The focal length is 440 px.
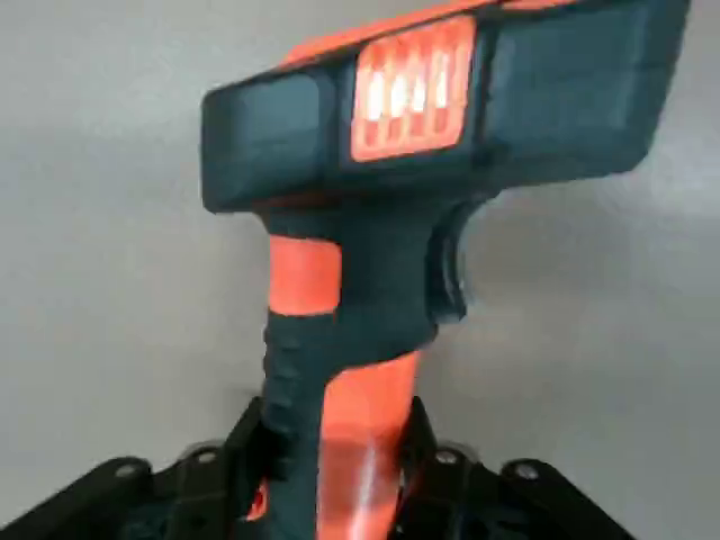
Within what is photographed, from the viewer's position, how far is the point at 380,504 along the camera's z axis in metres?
0.125

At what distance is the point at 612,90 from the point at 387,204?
0.045 meters

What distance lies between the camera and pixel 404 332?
109 millimetres

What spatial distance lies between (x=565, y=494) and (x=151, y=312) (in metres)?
0.146

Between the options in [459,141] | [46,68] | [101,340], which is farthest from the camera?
[101,340]

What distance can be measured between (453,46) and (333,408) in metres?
0.089

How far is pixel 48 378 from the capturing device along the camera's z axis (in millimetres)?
173

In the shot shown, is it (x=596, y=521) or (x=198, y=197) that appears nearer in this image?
(x=596, y=521)

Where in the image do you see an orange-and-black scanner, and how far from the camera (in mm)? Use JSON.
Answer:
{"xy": [383, 224], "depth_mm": 99}

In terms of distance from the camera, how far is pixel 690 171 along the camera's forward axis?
14.3 centimetres

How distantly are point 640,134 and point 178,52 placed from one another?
0.139 meters

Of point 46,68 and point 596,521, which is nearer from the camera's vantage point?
point 596,521

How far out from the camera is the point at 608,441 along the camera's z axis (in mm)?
166

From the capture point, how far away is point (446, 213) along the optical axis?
3.91 inches

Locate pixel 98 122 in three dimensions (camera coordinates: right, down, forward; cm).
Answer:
(-9.1, -5.4, 15.0)

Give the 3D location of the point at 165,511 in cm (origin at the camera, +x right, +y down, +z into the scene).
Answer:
(-4.1, 4.9, 9.0)

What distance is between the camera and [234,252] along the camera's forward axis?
158 mm

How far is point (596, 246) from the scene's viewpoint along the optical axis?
5.90 inches
